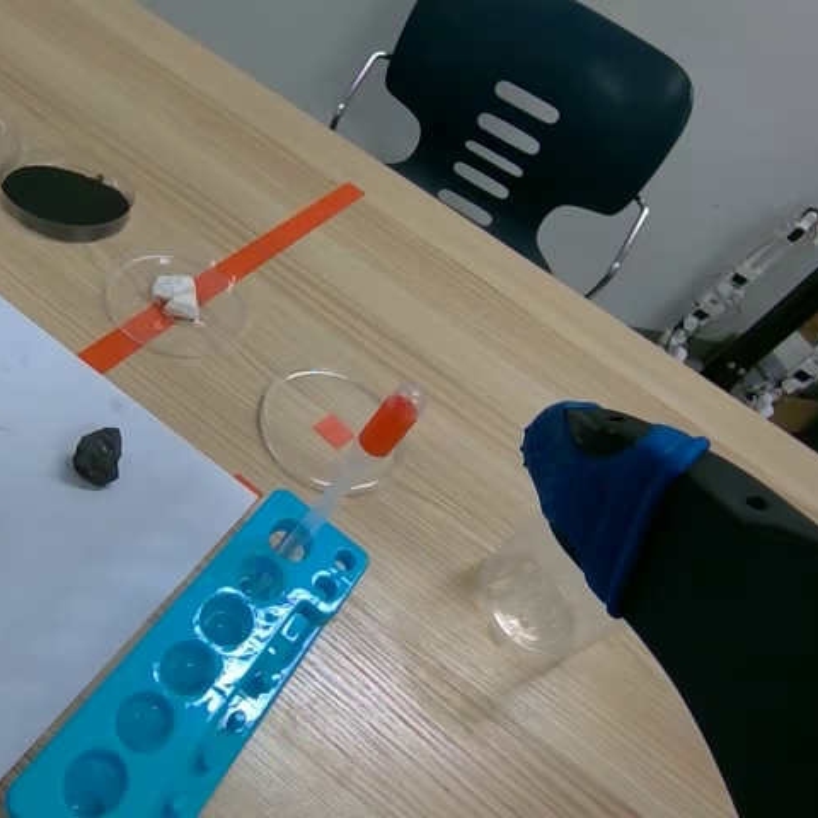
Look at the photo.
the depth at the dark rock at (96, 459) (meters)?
0.328 m

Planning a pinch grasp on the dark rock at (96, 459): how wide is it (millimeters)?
22 mm

